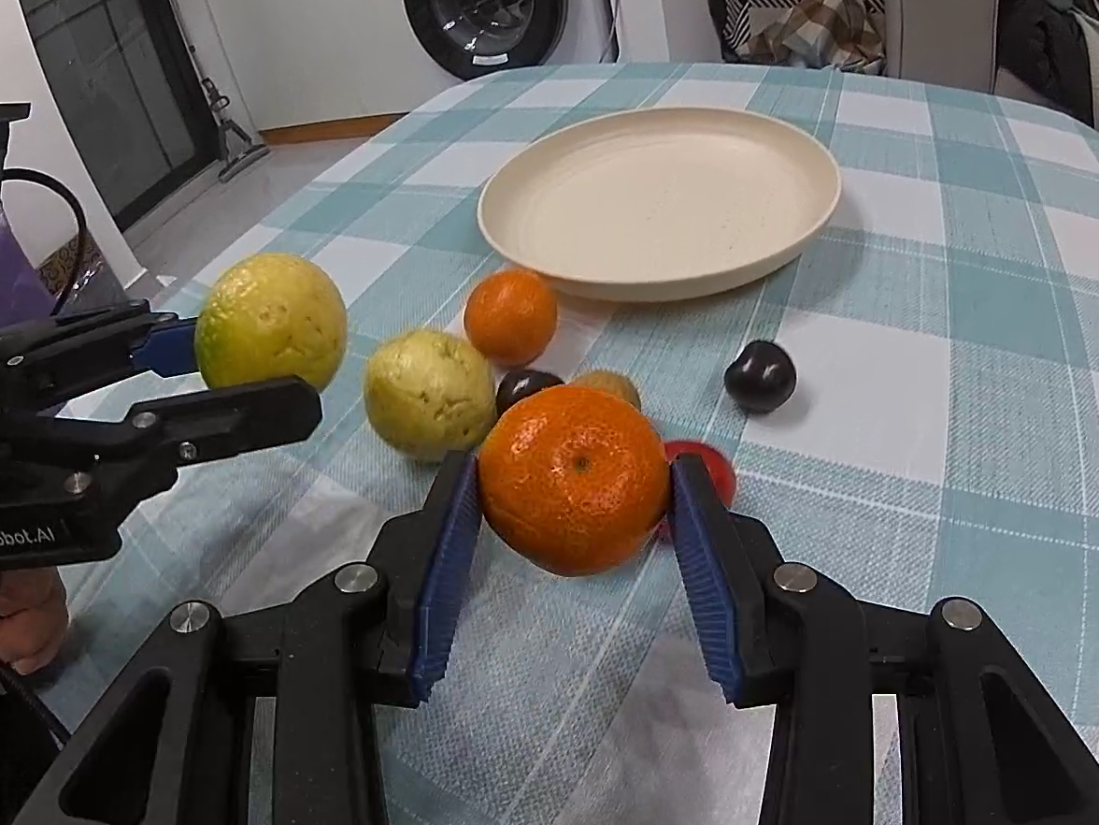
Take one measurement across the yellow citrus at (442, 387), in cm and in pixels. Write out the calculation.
Physical span ≈ 4.8 cm
Edge pixels: (368, 421), (491, 365)
Span in the image = √((491 - 368)² + (421 - 365)²) = 135 px
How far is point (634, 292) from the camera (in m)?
0.234
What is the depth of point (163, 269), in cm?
156.5
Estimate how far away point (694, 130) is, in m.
0.362
